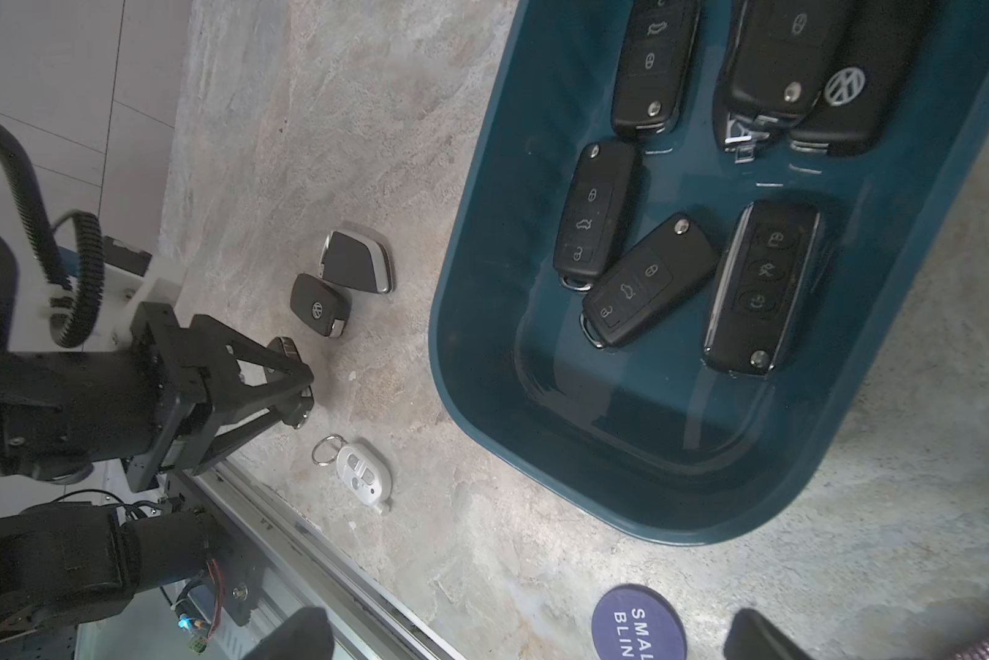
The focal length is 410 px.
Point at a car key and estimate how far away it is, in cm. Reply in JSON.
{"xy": [658, 42], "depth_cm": 19.6}
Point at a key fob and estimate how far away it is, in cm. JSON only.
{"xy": [670, 262], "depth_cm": 19.4}
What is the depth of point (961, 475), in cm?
15.5
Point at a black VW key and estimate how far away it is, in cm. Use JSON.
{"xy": [784, 34], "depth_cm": 15.4}
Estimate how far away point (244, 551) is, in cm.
39.3
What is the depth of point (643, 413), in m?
0.214
